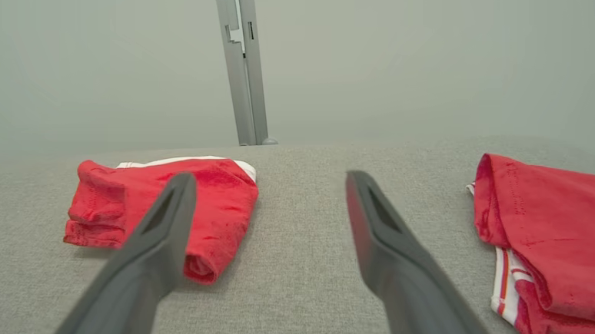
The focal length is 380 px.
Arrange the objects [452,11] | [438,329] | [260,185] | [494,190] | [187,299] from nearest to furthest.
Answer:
[438,329] < [187,299] < [494,190] < [260,185] < [452,11]

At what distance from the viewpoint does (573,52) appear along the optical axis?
0.753 meters

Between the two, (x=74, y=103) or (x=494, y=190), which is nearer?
(x=494, y=190)

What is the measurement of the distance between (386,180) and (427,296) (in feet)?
1.167

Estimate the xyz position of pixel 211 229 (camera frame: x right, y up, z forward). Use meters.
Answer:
(-0.068, -0.049, 0.294)

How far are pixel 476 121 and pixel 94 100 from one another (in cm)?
84.6

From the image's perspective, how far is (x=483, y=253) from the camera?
316 mm

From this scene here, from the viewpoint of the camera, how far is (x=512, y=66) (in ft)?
2.530

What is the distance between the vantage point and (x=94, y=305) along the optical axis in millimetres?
64

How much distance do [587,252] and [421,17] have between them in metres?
0.570

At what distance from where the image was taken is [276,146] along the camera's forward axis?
54.1 centimetres

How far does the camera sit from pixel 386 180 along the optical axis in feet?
1.395

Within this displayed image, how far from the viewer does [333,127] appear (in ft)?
2.802

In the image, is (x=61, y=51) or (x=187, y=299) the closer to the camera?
(x=187, y=299)

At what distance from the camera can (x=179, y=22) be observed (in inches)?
29.57

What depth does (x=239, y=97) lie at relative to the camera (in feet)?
2.706

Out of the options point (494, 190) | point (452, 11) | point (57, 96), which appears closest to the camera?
point (494, 190)

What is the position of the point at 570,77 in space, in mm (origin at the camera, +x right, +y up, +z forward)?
(526, 175, 773)

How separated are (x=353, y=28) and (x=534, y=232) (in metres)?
0.557

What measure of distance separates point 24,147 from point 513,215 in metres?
1.053

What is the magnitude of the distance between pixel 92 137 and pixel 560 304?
93.1cm

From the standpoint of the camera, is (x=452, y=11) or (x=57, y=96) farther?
(x=57, y=96)

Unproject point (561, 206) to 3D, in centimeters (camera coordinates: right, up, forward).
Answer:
(20.8, -3.1, 32.0)
